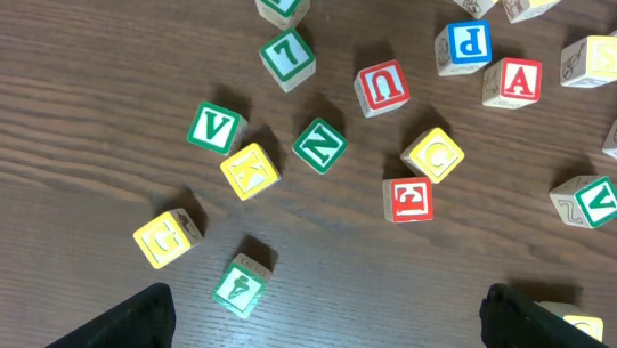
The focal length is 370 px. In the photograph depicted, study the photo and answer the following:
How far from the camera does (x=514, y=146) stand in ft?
0.942

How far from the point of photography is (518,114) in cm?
28.8

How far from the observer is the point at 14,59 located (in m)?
0.292

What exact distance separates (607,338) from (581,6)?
0.269 m

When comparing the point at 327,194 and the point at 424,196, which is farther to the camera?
the point at 327,194

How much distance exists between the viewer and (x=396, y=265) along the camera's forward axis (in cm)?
28.7

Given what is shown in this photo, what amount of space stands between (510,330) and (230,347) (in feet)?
0.836

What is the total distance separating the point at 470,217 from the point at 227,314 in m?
0.204

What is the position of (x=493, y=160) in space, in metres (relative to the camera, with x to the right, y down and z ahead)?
(0.147, -0.011, 0.287)

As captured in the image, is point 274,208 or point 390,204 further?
point 274,208

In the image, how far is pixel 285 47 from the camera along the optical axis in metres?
0.260

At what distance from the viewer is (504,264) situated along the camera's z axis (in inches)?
11.25

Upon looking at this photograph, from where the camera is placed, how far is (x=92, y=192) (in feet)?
0.950

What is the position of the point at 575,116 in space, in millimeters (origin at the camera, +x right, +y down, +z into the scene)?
(216, -46, 287)

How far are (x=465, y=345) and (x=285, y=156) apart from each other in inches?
8.08

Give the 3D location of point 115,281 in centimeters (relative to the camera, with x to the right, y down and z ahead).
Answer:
(-14.7, 8.2, 28.8)

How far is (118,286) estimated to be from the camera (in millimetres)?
288

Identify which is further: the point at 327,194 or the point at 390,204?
the point at 327,194

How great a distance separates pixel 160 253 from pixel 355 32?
0.717 feet

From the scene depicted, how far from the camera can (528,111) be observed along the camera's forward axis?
0.943 feet

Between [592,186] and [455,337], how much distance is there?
0.499 ft
